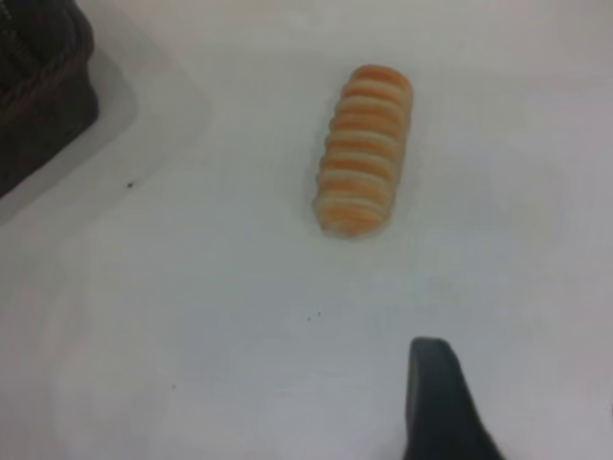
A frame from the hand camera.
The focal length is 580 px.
basket visible? True or false? -> True
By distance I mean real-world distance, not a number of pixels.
How much distance lies between the point at 245,442 and the point at 264,107, point to point? -> Roughly 28.3 centimeters
